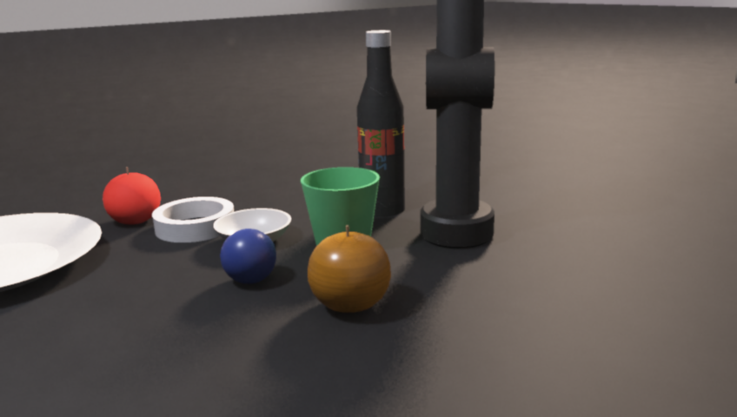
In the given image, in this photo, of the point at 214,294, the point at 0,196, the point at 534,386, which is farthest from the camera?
the point at 0,196

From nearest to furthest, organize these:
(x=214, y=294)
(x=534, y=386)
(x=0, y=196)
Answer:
(x=534, y=386) < (x=214, y=294) < (x=0, y=196)

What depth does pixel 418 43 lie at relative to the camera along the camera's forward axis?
2.881 meters

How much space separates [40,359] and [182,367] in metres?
0.127

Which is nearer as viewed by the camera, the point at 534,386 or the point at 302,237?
the point at 534,386

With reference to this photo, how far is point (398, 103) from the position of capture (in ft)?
2.668

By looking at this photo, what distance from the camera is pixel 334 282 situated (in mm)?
575

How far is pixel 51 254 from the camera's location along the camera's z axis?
75.5 cm

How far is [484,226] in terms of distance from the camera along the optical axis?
2.430 ft

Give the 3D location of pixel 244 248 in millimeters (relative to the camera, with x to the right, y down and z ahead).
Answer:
(-122, 40, 645)

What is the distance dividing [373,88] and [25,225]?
0.466 meters

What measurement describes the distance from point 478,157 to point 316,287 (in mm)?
259

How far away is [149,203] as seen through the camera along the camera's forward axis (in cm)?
83.0

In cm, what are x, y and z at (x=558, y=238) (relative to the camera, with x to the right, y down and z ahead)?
(22.2, 3.5, 76.4)

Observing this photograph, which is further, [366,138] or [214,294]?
[366,138]

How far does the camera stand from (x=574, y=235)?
0.770m

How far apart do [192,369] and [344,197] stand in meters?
0.252

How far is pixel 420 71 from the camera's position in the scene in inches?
81.72

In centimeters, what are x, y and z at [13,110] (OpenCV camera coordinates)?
(-89.6, -24.7, 164.7)

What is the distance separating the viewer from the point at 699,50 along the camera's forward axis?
7.727 ft

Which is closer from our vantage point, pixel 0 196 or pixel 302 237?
pixel 302 237

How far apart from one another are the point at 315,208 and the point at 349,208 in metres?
0.040

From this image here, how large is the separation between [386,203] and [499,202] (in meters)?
0.160
